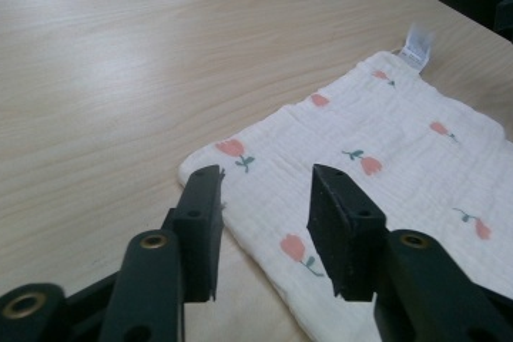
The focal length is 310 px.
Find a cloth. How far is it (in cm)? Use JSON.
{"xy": [428, 156], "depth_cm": 24.7}
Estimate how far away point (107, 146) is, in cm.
18.7
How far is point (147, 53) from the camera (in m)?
0.250
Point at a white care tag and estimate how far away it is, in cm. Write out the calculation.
Location: (413, 53)
Edge pixels: (406, 42), (429, 53)
Span in the image = sqrt((429 - 406)^2 + (53 - 42)^2) = 25 px
True span ≈ 3.0 cm
Depth = focal length * true span / span in the image = 310 * 3.0 / 25 = 37.2 cm
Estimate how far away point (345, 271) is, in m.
0.077
